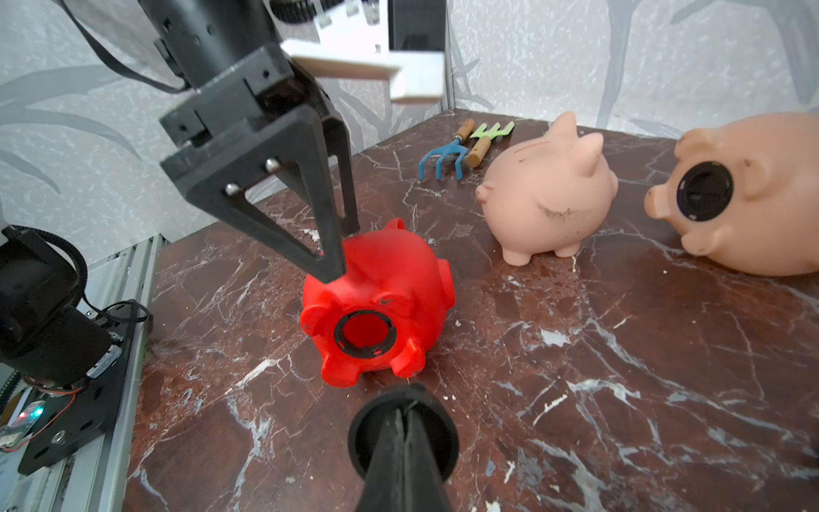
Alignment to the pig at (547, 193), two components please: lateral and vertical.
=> 12.3 cm to the right, 2.5 cm up
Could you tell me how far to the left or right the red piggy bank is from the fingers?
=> 2.2 cm to the left
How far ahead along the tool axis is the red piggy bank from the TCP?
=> 9.9 cm
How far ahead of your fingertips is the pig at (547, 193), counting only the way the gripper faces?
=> 18.0 cm
